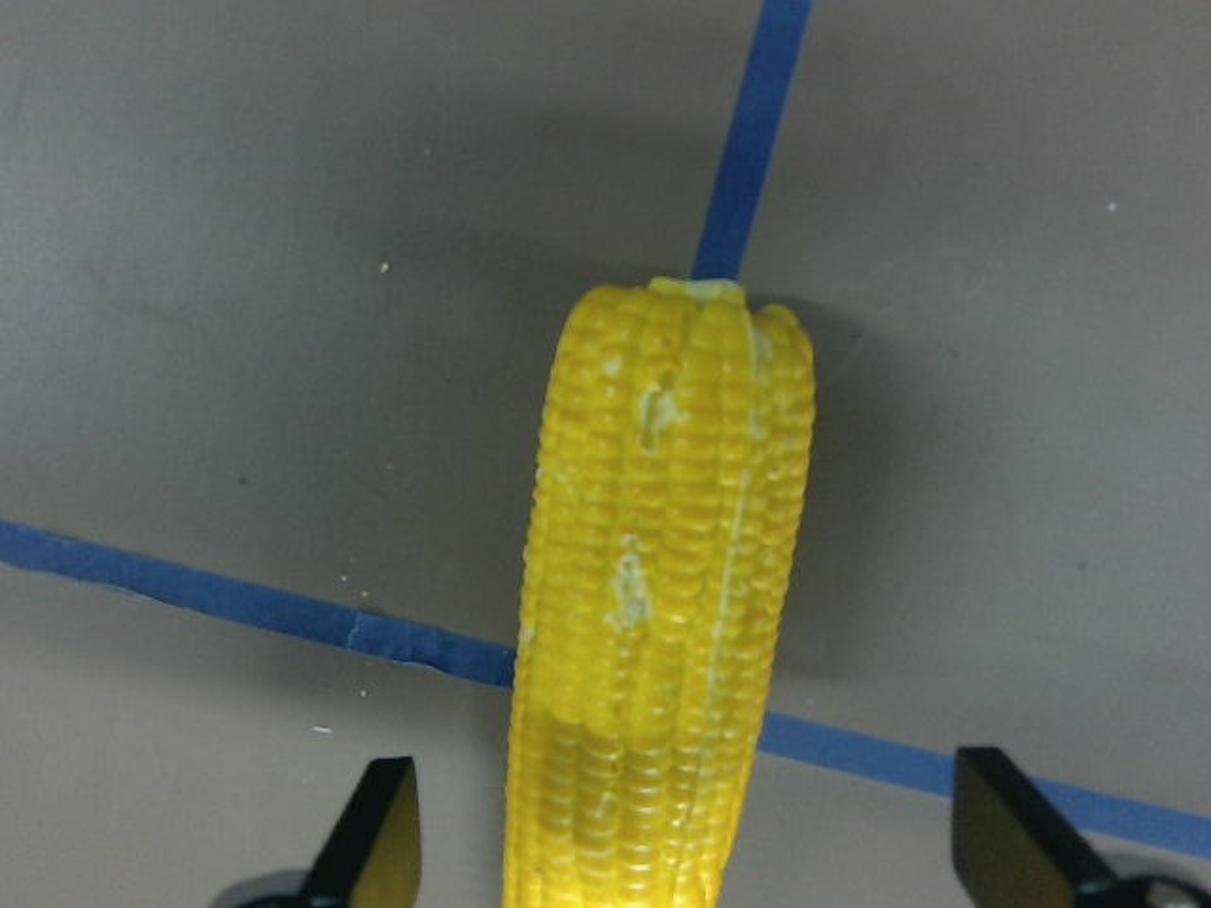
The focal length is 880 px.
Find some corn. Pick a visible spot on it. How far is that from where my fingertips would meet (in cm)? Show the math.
Where the fingertips would meet: at (678, 772), depth: about 16.0 cm
Corn: at (674, 445), depth: about 14.7 cm
Forward = object depth - fingertip depth = 14.7 - 16.0 = -1.3 cm
Right of the fingertips: about -0.2 cm
Down from the fingertips: about -5.9 cm
Distance = sqrt(forward^2 + right^2 + down^2) = sqrt((-1.3)^2 + (-0.2)^2 + (-5.9)^2) = 6.0 cm
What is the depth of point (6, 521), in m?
0.20
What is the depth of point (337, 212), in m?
0.19
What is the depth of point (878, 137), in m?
0.18
